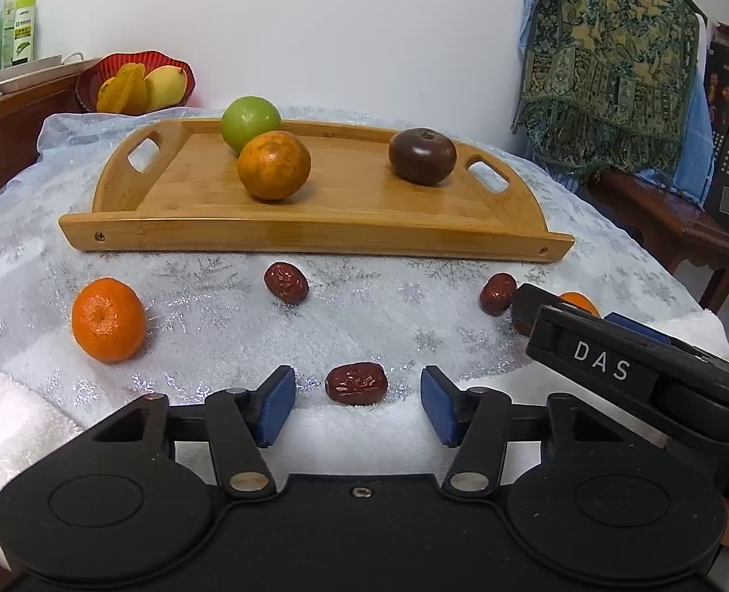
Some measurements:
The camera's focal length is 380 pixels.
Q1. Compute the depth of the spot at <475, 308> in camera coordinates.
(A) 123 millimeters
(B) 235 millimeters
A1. B

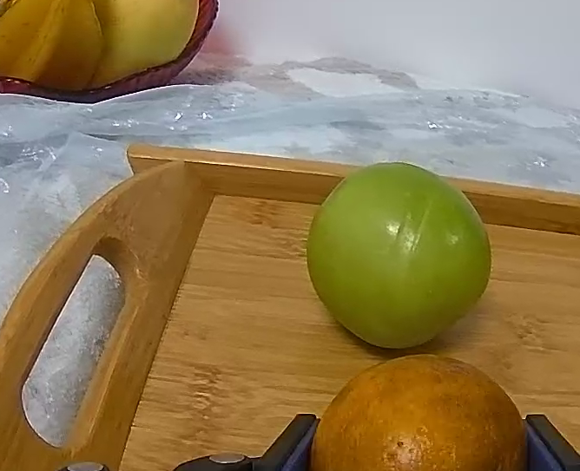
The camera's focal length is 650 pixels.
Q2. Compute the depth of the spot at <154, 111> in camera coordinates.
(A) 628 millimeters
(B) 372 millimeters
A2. B

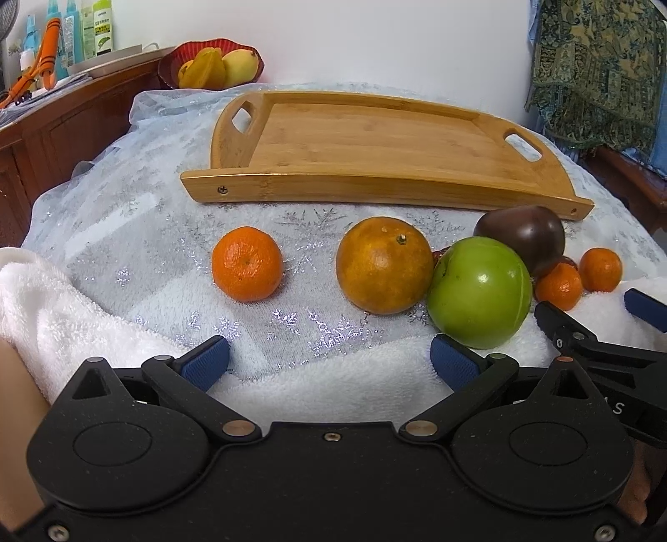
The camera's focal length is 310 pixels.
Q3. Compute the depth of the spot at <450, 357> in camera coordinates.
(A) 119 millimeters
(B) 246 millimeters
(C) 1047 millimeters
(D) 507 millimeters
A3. A

